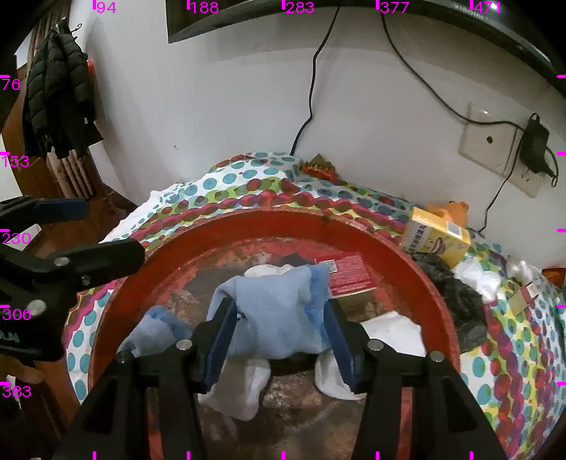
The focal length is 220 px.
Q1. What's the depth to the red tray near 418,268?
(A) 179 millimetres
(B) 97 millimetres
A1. A

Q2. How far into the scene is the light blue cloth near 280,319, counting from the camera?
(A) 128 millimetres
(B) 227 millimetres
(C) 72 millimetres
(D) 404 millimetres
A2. A

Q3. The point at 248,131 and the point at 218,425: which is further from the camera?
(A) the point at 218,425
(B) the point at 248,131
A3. B

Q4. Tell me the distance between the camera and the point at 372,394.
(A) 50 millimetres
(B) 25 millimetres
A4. A

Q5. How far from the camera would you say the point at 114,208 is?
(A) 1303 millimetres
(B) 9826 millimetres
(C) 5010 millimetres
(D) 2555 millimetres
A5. A

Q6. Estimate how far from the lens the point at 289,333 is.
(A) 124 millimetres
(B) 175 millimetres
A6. A

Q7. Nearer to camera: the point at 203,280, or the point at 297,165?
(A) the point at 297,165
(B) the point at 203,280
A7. B

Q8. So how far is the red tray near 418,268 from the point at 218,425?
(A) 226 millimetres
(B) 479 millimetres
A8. A

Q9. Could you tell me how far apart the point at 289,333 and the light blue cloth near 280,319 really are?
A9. 11 millimetres

